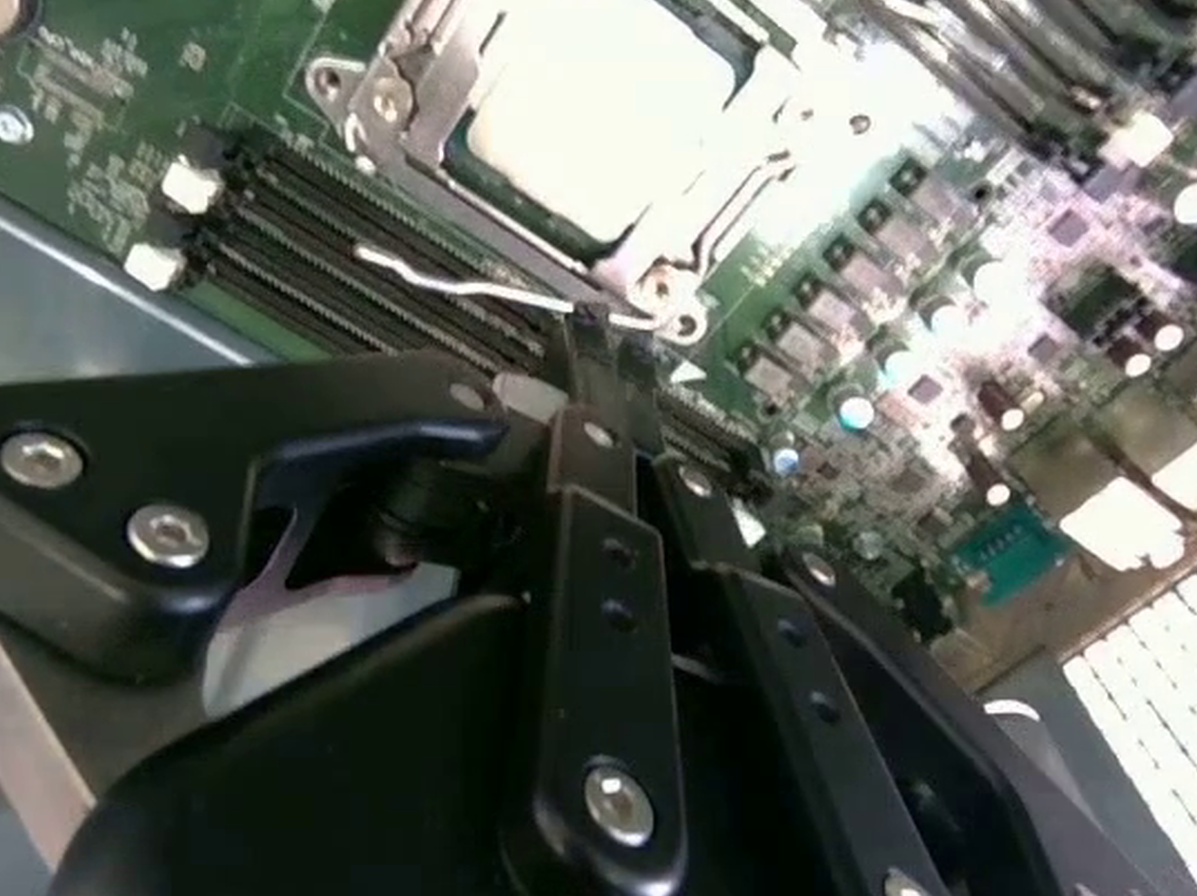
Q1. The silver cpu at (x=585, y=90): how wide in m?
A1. approximately 0.041 m

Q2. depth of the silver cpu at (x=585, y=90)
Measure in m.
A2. approximately 0.172 m

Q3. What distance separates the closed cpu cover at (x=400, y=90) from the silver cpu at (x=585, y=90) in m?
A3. approximately 0.037 m

